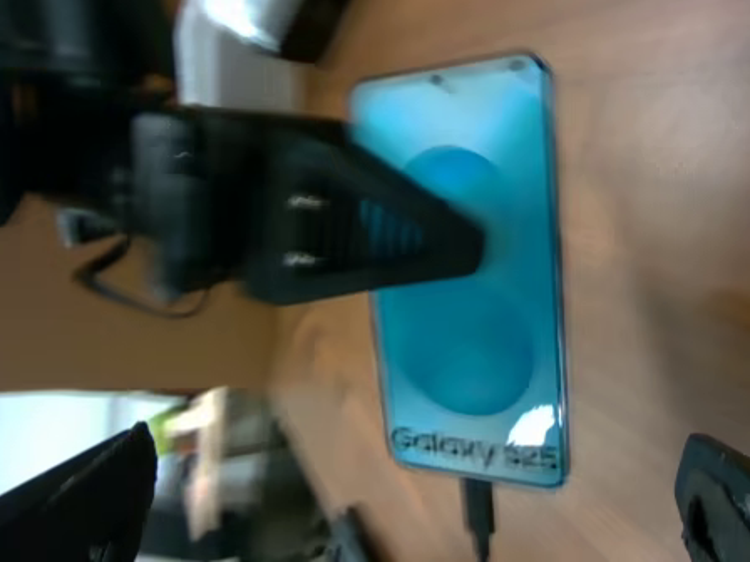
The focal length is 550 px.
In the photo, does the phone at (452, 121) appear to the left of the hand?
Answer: no
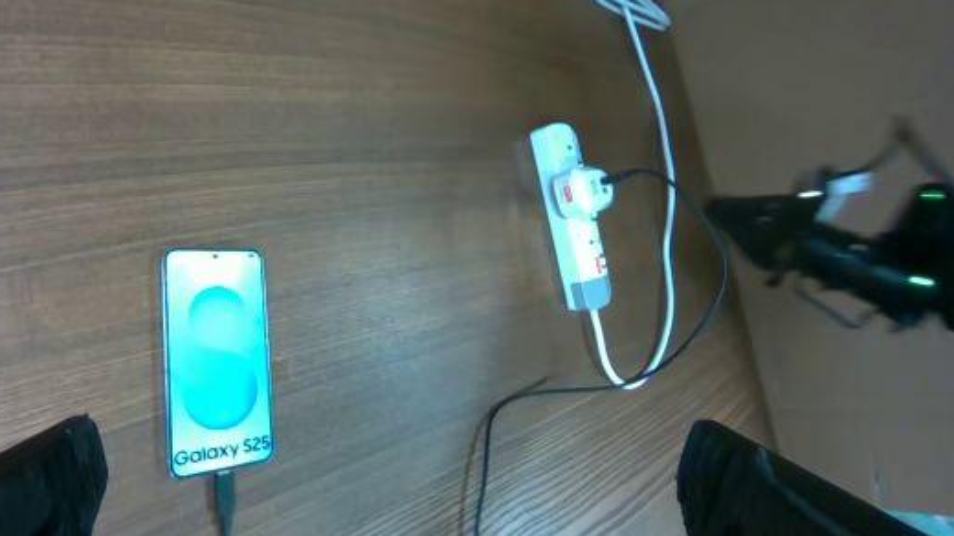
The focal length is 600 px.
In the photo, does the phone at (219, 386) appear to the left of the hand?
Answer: yes
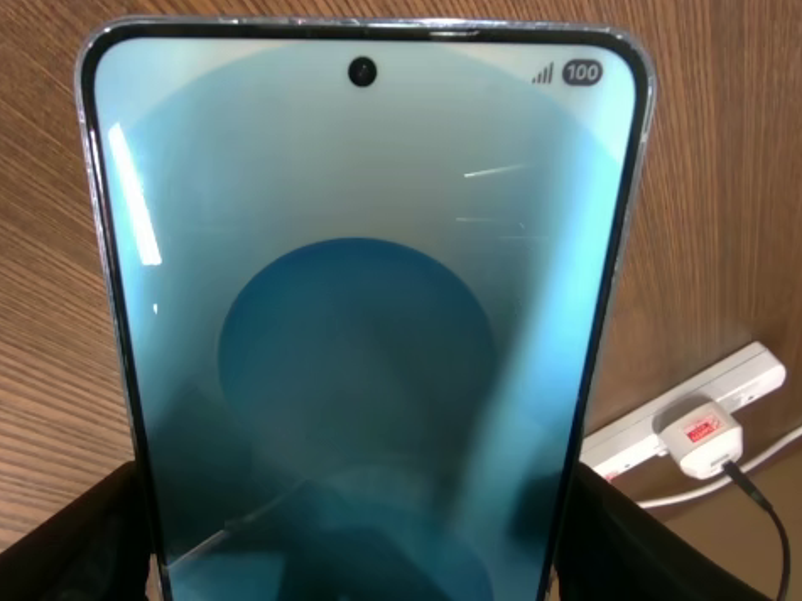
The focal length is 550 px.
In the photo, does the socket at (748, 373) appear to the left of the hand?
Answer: no
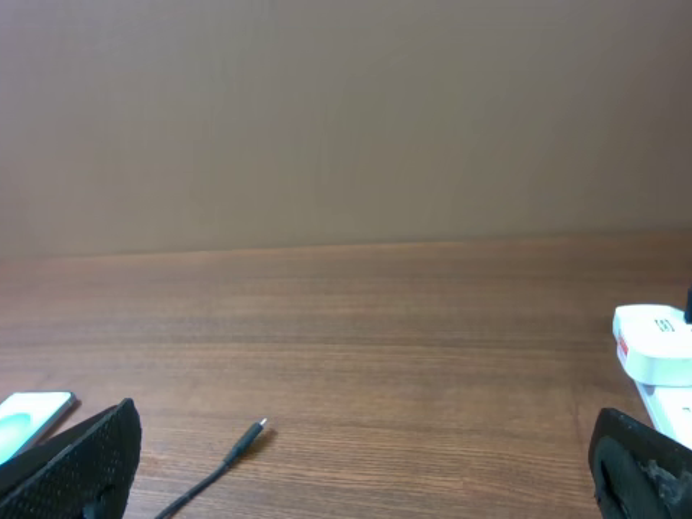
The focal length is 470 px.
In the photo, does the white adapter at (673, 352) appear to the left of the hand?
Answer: no
